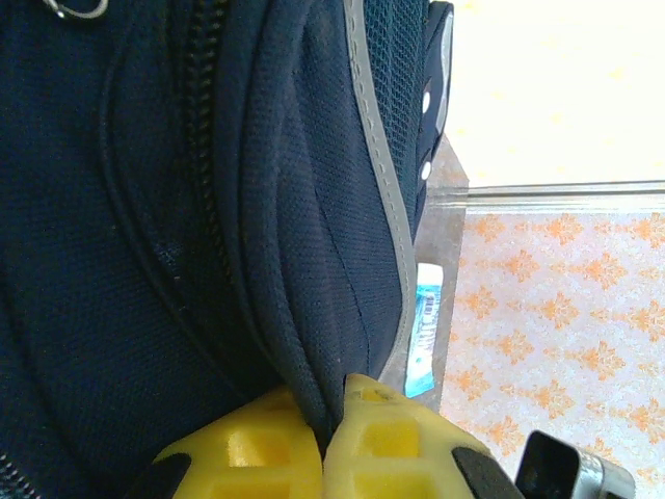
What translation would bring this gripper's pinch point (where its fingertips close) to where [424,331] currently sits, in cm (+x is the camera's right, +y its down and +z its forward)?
(12.7, 7.2, 44.5)

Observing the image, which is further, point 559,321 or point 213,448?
point 559,321

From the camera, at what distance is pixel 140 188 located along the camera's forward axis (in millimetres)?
61

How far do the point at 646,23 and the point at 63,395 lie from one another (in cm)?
52.7

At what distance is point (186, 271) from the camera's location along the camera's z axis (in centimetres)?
6.6

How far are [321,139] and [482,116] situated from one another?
0.570 m

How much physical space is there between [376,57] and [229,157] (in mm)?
43

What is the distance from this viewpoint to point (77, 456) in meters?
0.065

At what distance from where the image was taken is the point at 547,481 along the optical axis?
0.173 meters

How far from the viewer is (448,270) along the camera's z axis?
0.663 metres

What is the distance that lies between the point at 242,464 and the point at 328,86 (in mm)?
62

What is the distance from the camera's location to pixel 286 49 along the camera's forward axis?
0.054m

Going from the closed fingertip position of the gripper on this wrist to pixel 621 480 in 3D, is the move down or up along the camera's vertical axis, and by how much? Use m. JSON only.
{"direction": "down", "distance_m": 0.050}

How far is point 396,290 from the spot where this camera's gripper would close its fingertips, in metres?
0.032

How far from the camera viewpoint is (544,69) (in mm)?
463

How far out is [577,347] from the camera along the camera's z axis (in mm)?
635

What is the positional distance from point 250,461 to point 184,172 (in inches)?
1.83

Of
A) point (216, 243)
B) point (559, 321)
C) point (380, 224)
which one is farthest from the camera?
point (559, 321)

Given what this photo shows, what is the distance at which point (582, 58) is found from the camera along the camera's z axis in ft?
1.436

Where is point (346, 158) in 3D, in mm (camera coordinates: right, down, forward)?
(4, -17, 76)

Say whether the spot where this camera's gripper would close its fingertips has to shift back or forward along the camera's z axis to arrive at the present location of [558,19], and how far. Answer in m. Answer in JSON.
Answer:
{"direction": "forward", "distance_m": 0.303}

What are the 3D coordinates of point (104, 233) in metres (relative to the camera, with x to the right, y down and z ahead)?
(-0.034, -0.003, 0.061)

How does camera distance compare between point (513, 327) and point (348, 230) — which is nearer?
point (348, 230)

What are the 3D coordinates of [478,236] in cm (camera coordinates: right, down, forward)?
(28.9, -2.7, 77.9)

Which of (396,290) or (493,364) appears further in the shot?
(493,364)

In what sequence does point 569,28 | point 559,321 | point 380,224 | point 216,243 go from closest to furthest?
point 216,243, point 380,224, point 569,28, point 559,321

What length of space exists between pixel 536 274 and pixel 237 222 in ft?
2.447
